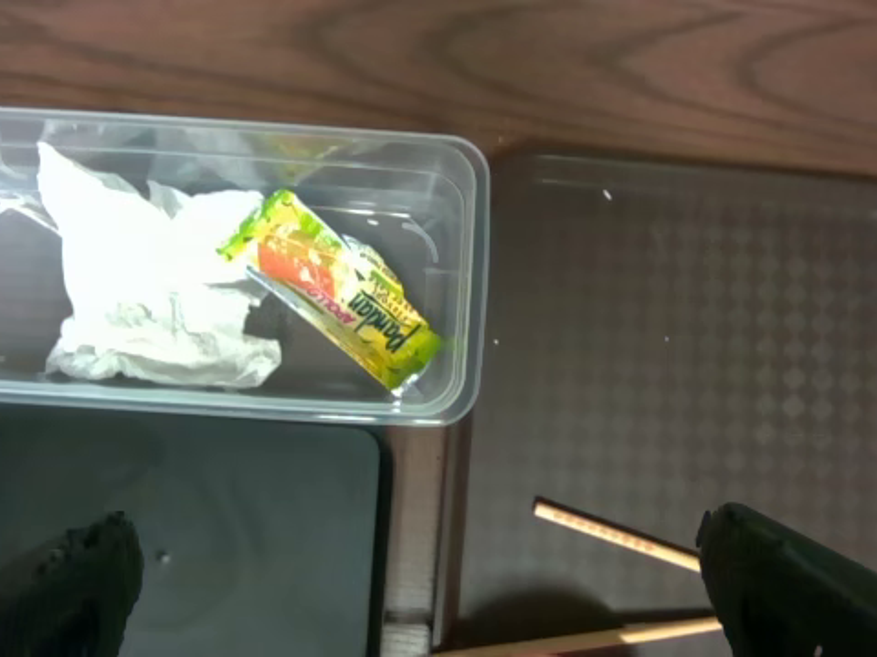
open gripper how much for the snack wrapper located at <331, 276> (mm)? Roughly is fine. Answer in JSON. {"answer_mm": 56}
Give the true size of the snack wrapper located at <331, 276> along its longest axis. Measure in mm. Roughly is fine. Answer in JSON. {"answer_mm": 131}
